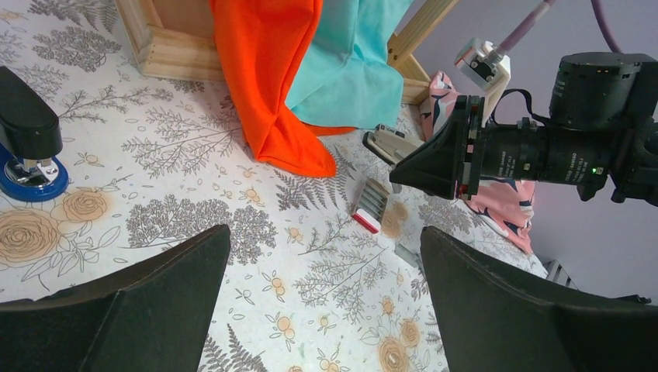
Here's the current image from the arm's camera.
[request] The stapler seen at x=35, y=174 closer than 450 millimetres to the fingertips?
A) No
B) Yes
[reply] B)
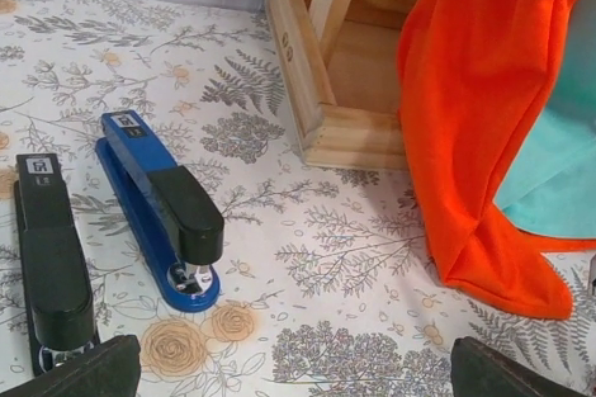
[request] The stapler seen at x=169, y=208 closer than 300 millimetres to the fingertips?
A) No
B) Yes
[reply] B)
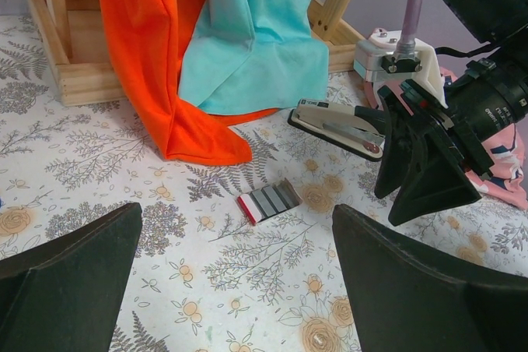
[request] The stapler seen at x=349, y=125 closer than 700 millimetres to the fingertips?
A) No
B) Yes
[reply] B)
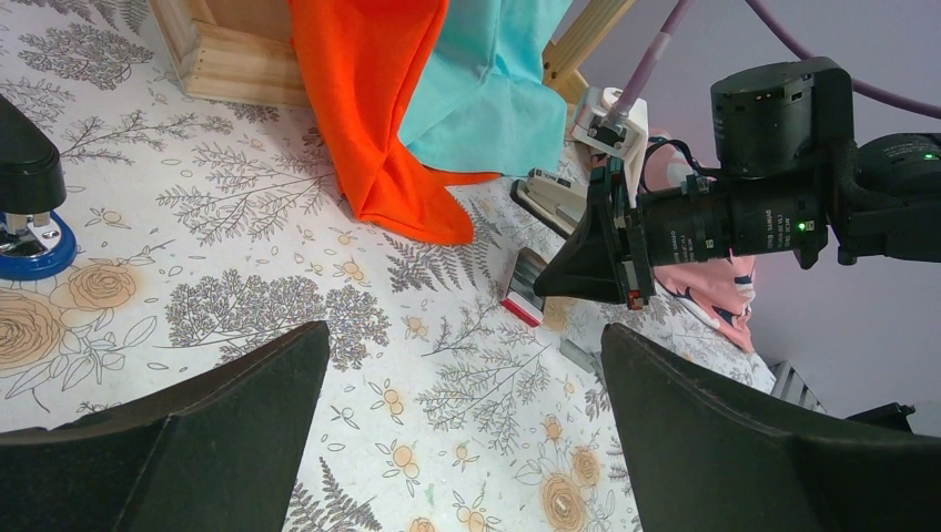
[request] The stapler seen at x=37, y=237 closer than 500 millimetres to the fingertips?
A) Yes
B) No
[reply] A)
